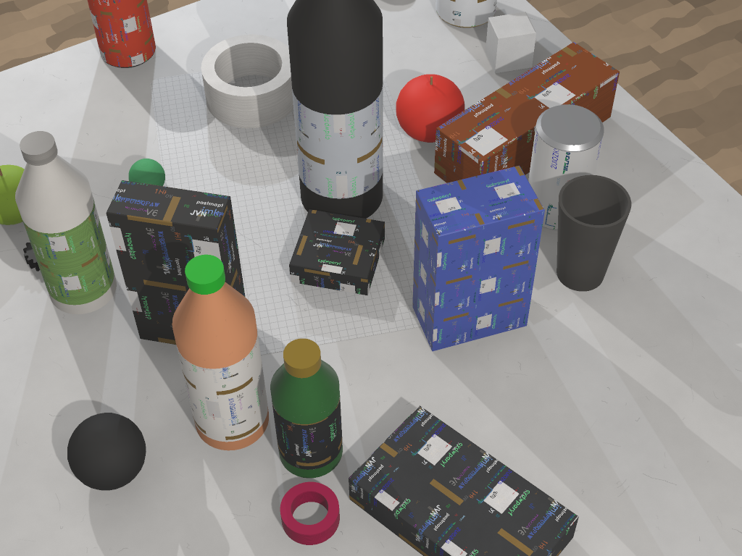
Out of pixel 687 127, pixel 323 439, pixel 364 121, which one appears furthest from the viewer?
pixel 687 127

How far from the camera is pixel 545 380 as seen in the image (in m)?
1.10

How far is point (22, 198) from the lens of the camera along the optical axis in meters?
1.04

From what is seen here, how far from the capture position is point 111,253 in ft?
3.94

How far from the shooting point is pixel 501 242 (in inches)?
40.28

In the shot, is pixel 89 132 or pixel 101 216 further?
pixel 89 132

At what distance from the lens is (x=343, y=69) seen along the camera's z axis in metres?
1.06

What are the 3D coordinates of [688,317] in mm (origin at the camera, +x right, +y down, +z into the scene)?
(310, 39, 1142)

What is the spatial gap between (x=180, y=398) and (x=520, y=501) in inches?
13.01

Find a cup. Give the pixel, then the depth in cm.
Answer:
[587,241], 109.4 cm

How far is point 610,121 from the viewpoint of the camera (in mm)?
1319

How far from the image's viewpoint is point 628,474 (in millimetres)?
1032

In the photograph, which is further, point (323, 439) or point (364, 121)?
point (364, 121)

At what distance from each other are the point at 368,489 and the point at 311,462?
0.06 m

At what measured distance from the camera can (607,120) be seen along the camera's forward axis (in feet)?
4.33

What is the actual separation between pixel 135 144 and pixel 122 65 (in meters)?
0.13

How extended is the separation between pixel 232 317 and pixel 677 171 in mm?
574

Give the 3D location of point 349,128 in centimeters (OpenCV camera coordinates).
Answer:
(-2.0, -14.3, 111.9)
